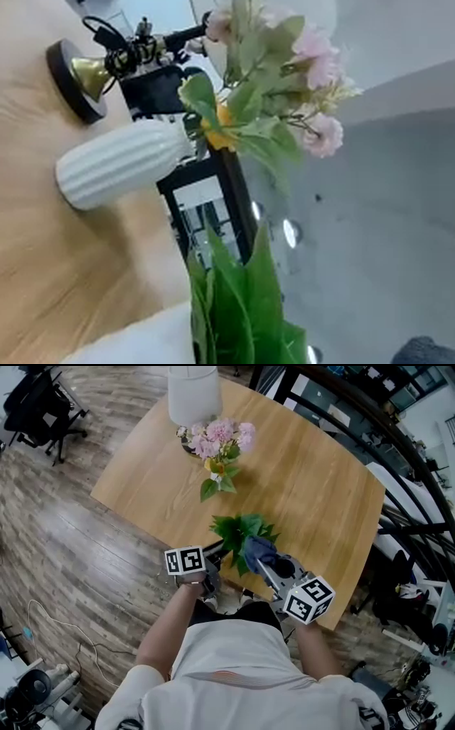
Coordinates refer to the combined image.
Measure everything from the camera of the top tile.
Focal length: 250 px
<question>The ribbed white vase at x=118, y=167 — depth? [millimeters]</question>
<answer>204 millimeters.</answer>
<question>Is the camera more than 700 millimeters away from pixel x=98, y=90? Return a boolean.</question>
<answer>False</answer>
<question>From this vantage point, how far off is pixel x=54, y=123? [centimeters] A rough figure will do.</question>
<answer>24 centimeters.</answer>
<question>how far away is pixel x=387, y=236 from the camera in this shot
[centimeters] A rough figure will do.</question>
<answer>339 centimeters.</answer>
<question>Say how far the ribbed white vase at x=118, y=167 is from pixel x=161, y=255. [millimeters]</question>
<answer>324 millimeters.</answer>
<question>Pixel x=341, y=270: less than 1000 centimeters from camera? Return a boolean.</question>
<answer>True</answer>
